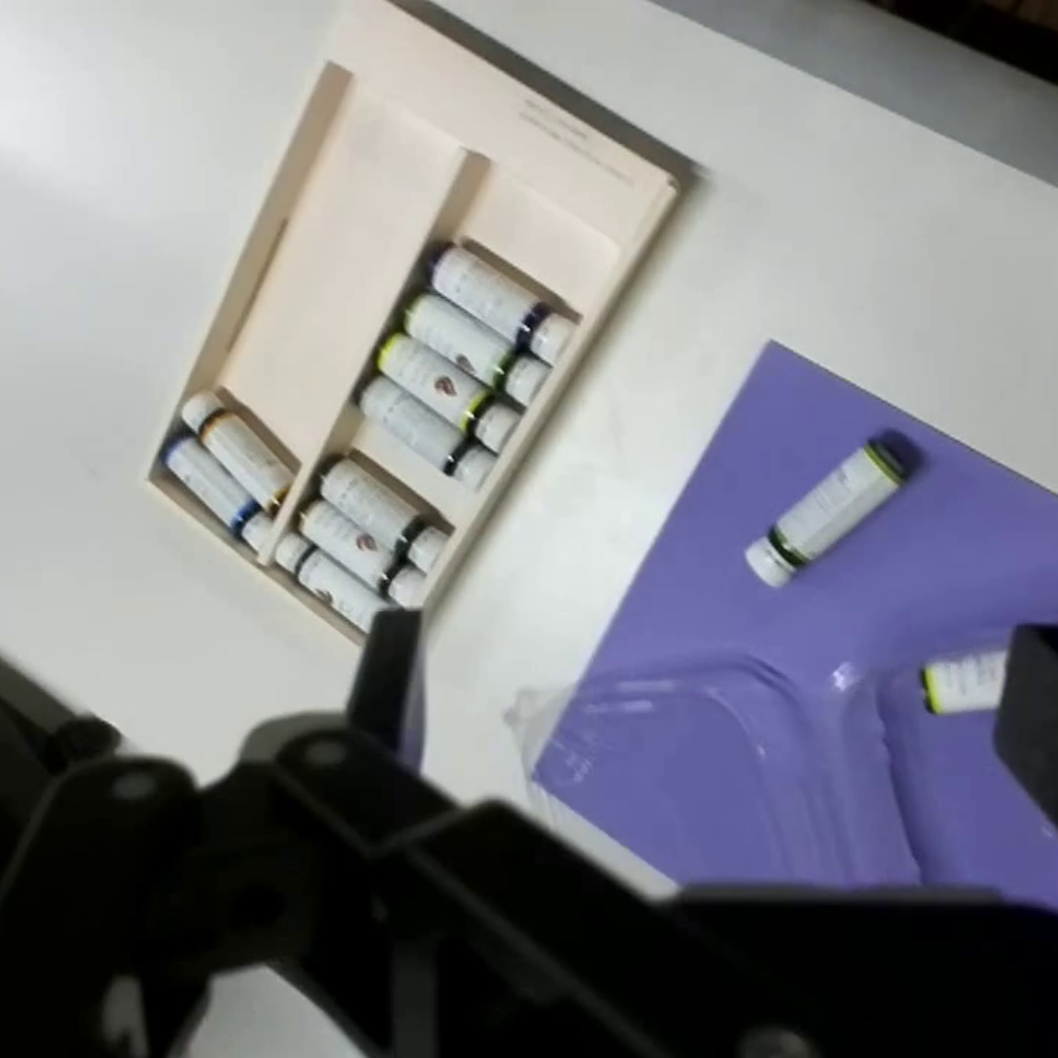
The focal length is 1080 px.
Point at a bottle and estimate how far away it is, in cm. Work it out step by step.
Position in the image: (829, 513)
Endpoints: (757, 575), (896, 452)
Size in the image = √((896 − 757)² + (575 − 452)²) = 186 px
True size ≈ 8.1 cm
Distance from the camera = focal length × true size / size in the image = 1080 × 8.1 / 186 = 47.0 cm
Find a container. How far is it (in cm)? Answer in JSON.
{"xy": [947, 800], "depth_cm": 49.5}
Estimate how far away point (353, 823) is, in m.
0.103
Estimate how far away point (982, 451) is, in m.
0.470
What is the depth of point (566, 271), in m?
0.519
